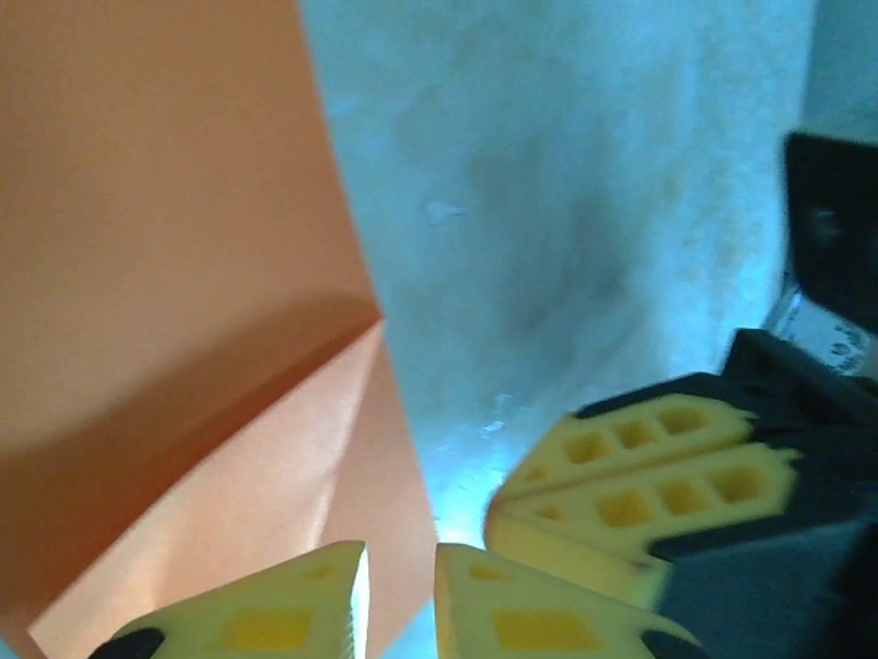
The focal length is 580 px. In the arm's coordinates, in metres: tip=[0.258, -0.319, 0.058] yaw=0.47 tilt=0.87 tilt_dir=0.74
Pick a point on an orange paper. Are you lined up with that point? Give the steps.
Orange paper: at (168, 416)
Where the gripper would land, going straight down: (238, 483)
Gap right in the picture ≈ -0.013 m
Gap up in the picture ≈ 0.019 m
Picture right, in the arm's axes = (cos(yaw), sin(yaw)) = (cos(0.47), sin(0.47)) = (0.892, 0.453)
Picture up, in the arm's axes = (-sin(yaw), cos(yaw)) = (-0.453, 0.892)
Move = gap right × picture right + gap up × picture up = -0.013 × (0.892, 0.453) + 0.019 × (-0.453, 0.892) = (-0.020, 0.011) m
Target = tip + move = (0.258, -0.319) + (-0.020, 0.011) = (0.238, -0.308) m
Length of the move = √((-0.020)² + 0.011²) = 0.023 m
Lined up (within 0.02 m)? 0.023 ≥ 0.02, so no
